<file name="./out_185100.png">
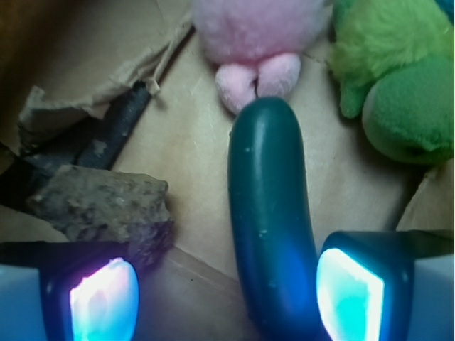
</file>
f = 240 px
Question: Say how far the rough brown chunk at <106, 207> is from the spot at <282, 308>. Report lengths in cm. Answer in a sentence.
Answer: The distance is about 5.7 cm.

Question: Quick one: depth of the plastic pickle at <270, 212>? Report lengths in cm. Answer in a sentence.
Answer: The plastic pickle at <270, 212> sits about 6.5 cm away.

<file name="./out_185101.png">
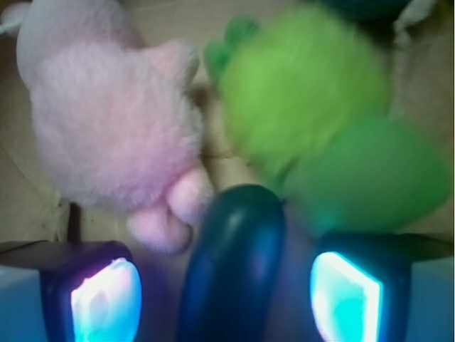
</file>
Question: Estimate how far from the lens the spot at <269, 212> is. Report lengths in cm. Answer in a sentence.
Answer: I'd say 6.5 cm.

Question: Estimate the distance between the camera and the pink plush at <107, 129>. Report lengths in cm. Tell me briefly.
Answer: Around 5.7 cm.

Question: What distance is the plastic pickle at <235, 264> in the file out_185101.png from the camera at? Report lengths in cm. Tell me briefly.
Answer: 6.3 cm.

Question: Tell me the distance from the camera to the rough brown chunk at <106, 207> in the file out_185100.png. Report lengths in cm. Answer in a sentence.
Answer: The camera is 6.8 cm from the rough brown chunk at <106, 207> in the file out_185100.png.

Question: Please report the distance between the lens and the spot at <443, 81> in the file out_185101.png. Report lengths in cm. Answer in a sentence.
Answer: The camera is 7.1 cm from the spot at <443, 81> in the file out_185101.png.

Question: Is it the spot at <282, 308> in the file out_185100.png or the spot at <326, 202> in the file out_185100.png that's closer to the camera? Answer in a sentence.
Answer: That's the spot at <282, 308> in the file out_185100.png.

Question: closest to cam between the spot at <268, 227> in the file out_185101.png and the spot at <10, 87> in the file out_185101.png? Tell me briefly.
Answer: Looks like the spot at <268, 227> in the file out_185101.png.

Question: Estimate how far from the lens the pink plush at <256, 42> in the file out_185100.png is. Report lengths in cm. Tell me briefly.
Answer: Depth: 7.9 cm.

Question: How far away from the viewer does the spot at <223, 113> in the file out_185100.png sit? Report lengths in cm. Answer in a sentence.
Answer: I'd say 9.2 cm.

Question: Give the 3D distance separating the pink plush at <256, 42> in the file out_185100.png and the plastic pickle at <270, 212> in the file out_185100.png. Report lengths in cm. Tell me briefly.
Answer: Estimated: 5.8 cm.

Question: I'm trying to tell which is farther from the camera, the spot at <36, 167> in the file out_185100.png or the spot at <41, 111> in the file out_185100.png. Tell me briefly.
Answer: Looks like the spot at <36, 167> in the file out_185100.png.

